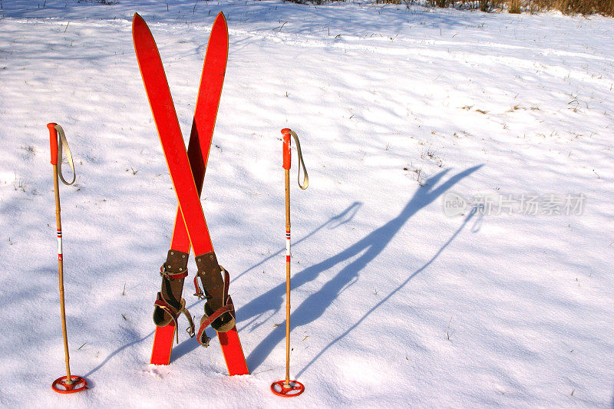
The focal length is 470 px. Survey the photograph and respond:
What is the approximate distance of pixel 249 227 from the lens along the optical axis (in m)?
3.83

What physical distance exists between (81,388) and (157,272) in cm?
105

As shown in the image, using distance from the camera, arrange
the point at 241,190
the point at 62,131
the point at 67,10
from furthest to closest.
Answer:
the point at 67,10
the point at 241,190
the point at 62,131

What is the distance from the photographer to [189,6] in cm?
945

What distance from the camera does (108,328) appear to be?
266cm

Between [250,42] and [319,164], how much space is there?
3727 millimetres

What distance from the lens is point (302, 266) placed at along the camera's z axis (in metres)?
3.44

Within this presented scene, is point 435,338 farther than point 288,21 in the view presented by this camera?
No

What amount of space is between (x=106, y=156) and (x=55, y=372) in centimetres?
256

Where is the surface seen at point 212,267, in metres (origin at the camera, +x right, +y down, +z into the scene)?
(-0.44, 0.29, 2.19)

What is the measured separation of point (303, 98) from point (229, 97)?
0.93 m

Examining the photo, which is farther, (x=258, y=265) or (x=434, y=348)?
(x=258, y=265)

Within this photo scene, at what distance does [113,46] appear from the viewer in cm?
671

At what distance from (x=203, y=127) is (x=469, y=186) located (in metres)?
3.34

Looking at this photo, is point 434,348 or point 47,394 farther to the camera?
point 434,348

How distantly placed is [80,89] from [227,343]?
4.24 meters

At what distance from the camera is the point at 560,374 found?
2.56 meters

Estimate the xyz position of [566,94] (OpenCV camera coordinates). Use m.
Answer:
(3.79, -1.61, 6.87)

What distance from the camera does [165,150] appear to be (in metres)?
2.07

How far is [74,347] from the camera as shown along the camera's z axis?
8.20 feet

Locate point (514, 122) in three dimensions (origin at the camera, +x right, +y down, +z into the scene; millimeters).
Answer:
(2675, -1058, 6066)

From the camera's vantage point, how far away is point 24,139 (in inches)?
173

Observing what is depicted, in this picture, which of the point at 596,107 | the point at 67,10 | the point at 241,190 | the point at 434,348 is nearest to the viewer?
the point at 434,348
